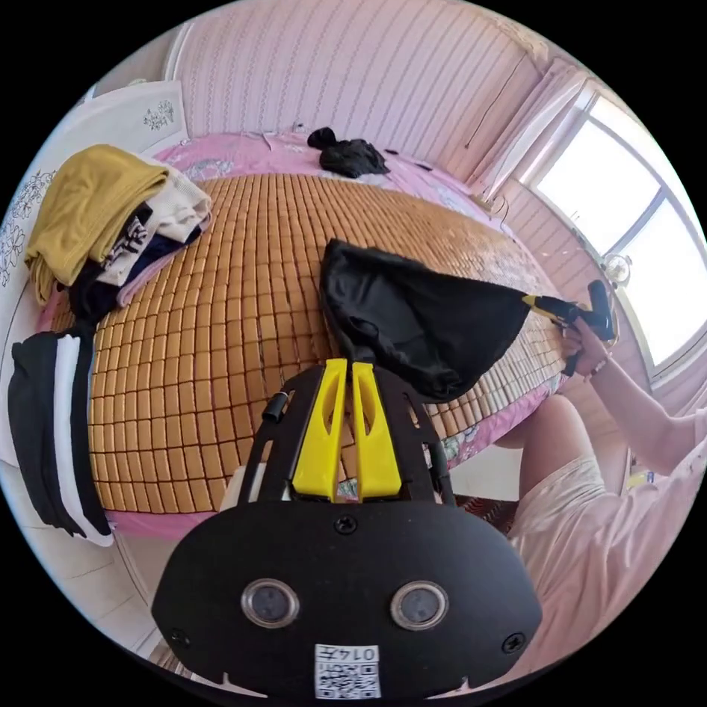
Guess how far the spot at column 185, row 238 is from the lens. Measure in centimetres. 26.7cm
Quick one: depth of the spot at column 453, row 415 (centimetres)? 32.5cm
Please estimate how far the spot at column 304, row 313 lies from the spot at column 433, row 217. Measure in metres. 0.706m
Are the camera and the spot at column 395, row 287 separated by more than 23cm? Yes
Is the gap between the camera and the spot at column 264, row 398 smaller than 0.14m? No
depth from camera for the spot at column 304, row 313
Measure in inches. 12.7in
